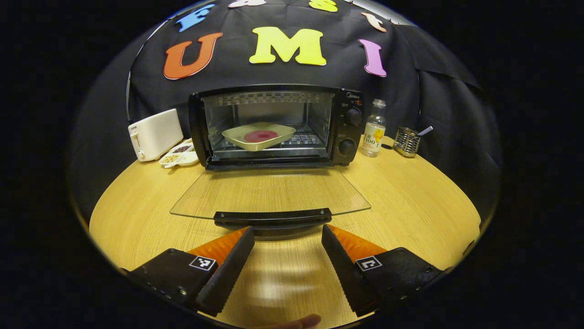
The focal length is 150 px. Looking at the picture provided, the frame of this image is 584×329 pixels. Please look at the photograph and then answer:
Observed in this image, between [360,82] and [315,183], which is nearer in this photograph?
[315,183]

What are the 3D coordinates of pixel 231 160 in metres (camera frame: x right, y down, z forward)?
(-0.124, -0.016, 0.291)

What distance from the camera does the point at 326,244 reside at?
0.122 m

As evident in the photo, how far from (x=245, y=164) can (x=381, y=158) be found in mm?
375

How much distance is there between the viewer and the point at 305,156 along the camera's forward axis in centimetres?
30.2

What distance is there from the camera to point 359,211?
20.6 cm

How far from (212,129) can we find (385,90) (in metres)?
0.783

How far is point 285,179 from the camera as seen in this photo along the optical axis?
0.285 meters

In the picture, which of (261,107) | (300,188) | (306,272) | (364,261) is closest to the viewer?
(364,261)

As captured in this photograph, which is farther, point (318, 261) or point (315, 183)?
point (315, 183)

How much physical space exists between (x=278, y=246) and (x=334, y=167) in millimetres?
235

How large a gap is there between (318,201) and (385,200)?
133 millimetres

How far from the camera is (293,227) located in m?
0.153

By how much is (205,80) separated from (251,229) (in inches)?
26.17

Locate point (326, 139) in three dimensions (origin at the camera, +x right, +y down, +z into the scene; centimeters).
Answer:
(7.5, -6.4, 28.4)

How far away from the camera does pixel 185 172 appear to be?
299mm

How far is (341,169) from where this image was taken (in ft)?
1.042

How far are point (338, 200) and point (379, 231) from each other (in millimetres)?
92

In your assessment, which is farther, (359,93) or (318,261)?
(359,93)

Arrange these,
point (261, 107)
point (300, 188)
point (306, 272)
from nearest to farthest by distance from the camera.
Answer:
point (306, 272)
point (300, 188)
point (261, 107)

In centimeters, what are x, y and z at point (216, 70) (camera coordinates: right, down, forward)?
(-31.4, -46.8, 42.9)

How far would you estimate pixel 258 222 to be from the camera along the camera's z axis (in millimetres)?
151

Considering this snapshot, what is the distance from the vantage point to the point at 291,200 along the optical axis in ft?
0.762
